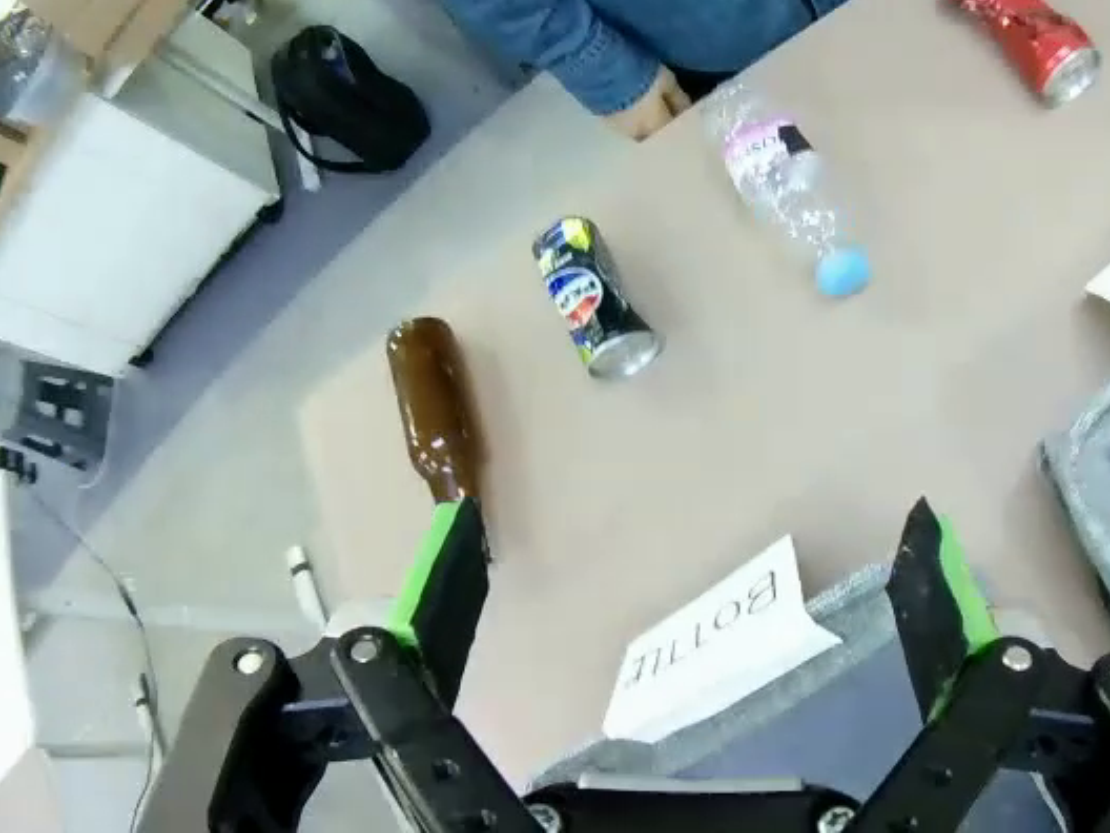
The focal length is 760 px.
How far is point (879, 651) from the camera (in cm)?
35.6
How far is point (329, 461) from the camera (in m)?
0.510
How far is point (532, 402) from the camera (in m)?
0.471
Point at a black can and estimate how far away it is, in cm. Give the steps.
Position in the image: (595, 297)
Edges: (551, 226), (635, 374)
Size in pixels = sqrt((635 - 551)**2 + (374 - 226)**2) = 170 px
Physical size ~ 10.3 cm
Distance from the camera = focal length * physical size / size in pixels = 760 * 10.3 / 170 = 46.0 cm
